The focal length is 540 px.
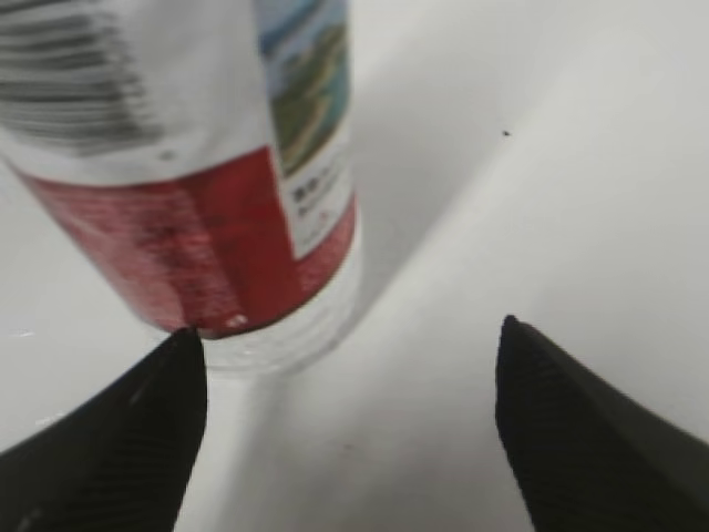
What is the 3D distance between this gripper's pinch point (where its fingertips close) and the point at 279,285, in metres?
0.023

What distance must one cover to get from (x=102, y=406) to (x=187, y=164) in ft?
0.132

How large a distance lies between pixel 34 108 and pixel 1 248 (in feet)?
0.463

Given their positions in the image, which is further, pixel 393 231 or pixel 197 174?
pixel 393 231

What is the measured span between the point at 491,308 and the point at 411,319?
0.95 inches

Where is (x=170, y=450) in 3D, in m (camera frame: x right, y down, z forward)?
(-0.034, 0.037, 0.099)

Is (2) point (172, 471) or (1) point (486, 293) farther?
(1) point (486, 293)

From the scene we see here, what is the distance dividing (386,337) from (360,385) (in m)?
0.016

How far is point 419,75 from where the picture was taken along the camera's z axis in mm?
224

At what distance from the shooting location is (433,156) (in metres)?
0.198

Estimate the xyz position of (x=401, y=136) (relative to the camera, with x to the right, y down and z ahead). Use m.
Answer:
(0.017, -0.041, 0.205)

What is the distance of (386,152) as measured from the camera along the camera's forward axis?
201 millimetres

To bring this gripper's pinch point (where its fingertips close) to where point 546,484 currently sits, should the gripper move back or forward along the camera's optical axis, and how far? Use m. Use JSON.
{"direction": "back", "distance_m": 0.026}

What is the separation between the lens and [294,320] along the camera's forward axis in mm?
142

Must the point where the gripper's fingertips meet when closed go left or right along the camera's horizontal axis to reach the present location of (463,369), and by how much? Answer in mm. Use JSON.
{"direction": "right", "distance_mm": 31}

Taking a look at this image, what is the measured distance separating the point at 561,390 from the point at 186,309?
0.075 m

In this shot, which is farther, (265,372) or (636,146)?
(636,146)

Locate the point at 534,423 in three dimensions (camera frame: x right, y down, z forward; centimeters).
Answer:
(3.2, 3.2, 10.0)

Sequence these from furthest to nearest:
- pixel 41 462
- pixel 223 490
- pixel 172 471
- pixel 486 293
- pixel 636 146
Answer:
pixel 636 146 > pixel 486 293 > pixel 223 490 > pixel 172 471 > pixel 41 462

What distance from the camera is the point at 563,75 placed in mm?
218

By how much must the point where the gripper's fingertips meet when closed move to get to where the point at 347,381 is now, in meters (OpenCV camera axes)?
(-0.002, 0.013, 0.032)

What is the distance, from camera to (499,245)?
17.5cm

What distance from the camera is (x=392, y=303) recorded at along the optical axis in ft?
0.544

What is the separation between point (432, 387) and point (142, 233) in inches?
3.58

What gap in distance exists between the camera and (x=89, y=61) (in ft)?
0.219

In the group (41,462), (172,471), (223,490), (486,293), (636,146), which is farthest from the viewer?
(636,146)

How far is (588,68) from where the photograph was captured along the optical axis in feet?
0.721
